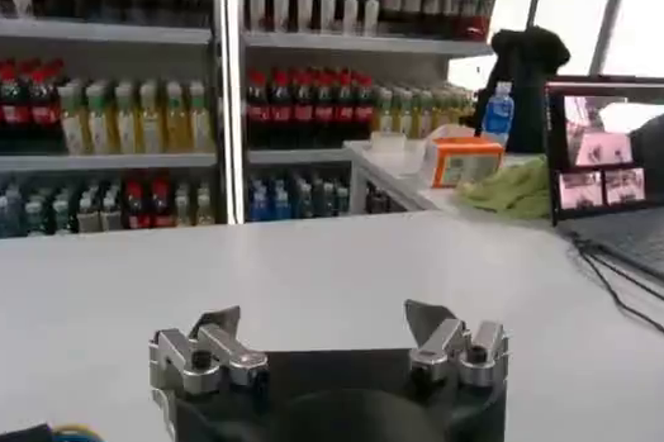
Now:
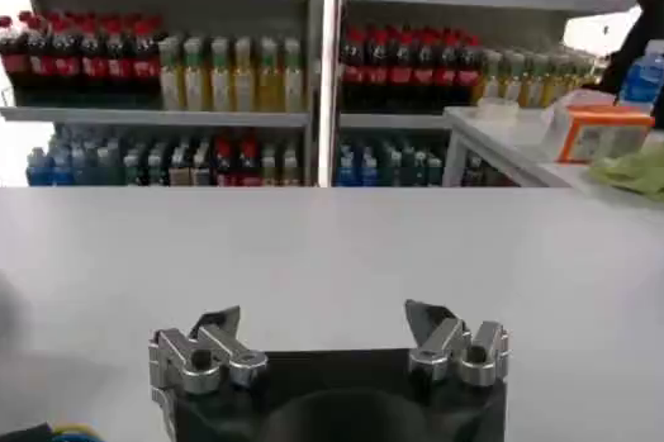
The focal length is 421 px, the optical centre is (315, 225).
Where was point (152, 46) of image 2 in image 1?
[51, 91]
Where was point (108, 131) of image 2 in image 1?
[6, 179]
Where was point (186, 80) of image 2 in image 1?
[91, 124]
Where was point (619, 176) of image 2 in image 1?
[477, 198]
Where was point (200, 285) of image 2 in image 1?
[83, 328]
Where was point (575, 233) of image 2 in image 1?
[433, 250]
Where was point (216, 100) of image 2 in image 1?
[123, 143]
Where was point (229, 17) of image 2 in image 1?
[133, 62]
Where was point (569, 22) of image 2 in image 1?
[450, 62]
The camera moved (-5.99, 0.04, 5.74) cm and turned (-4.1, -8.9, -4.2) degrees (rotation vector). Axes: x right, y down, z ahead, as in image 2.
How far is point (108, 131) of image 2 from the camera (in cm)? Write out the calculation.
Match in image 1: (6, 179)
Lens distortion: small
Corrected for the turn = (6, 179) rotated by (4.1, 8.9, 4.2) degrees = (99, 135)
Shift in x = 99 - 108 = -9 px, too small to triangulate
Estimated depth: about 145.3 cm
